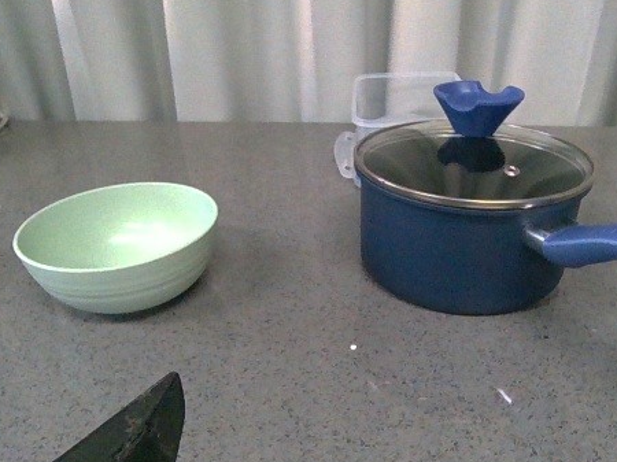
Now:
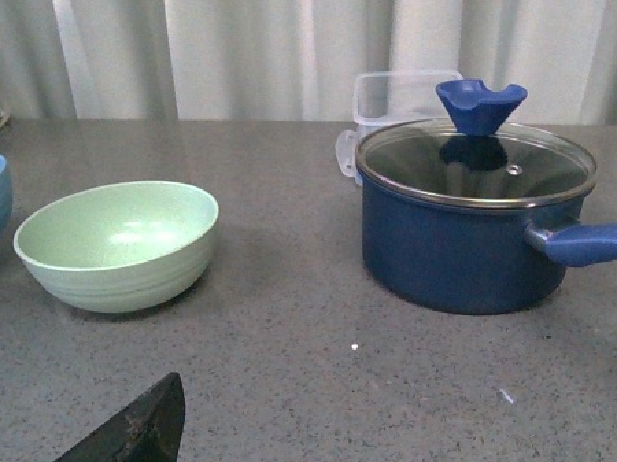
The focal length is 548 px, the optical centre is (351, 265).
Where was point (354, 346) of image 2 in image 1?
[352, 346]
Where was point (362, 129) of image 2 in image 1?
[361, 131]
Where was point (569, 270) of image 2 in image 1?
[567, 271]
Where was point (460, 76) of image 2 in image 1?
[457, 77]
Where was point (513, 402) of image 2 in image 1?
[511, 402]
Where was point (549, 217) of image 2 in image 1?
[546, 218]
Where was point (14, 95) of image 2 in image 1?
[13, 97]
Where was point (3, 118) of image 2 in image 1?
[2, 120]
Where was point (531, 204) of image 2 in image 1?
[528, 205]
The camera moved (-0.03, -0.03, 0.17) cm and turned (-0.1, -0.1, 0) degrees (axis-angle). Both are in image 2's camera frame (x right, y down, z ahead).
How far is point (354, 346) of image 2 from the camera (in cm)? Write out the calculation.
Match in image 1: (352, 346)
Lens distortion: small
Without the rotation = (352, 346) rotated by (0.1, 0.1, 0) degrees = (353, 345)
Parallax in x = 353 − 354 = -1 px, too small to triangulate
Depth ≈ 35.6 cm
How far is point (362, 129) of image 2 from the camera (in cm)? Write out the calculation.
Match in image 1: (361, 131)
Lens distortion: small
Without the rotation = (361, 131) rotated by (0.1, 0.1, 0) degrees = (362, 130)
Parallax in y = 130 − 129 = 1 px, too small to triangulate
Depth ≈ 55.0 cm
